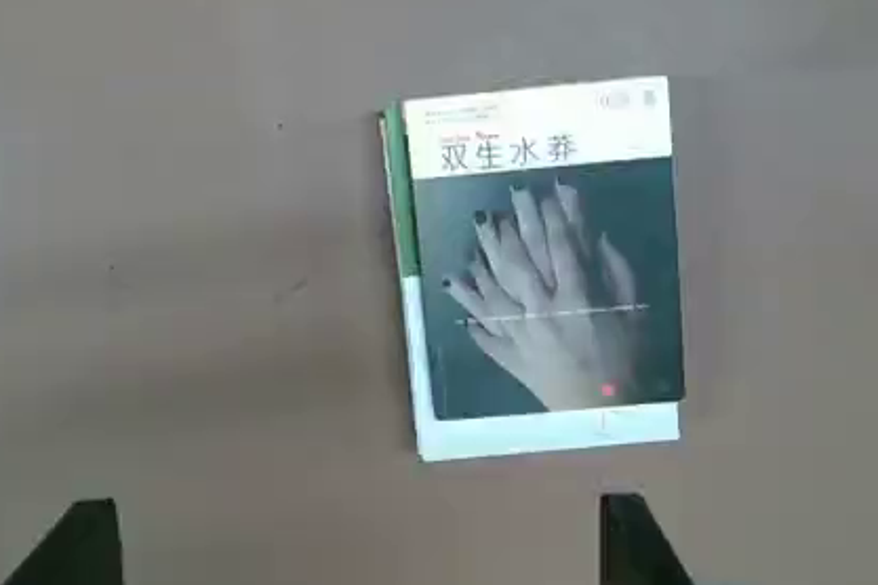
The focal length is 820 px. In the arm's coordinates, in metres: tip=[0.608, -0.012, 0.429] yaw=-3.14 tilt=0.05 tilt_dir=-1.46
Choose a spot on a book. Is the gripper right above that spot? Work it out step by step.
Book: pixel (531, 194)
Where the gripper would land: (403, 255)
Gap right in the picture ≈ 0.082 m
Gap up in the picture ≈ 0.041 m
Picture right, in the arm's axes = (cos(yaw), sin(yaw)) = (cos(-3.14), sin(-3.14)) = (-1.000, -0.002)
Picture up, in the arm's axes = (-sin(yaw), cos(yaw)) = (0.002, -1.000)
Move = gap right × picture right + gap up × picture up = 0.082 × (-1.000, -0.002) + 0.041 × (0.002, -1.000) = (-0.082, -0.041) m
Goal = tip + move = (0.608, -0.012) + (-0.082, -0.041) = (0.526, -0.053) m
Distance to move = √((-0.082)² + (-0.041)²) = 0.092 m
Lined up (within 0.02 m)? 0.092 ≥ 0.02, so no
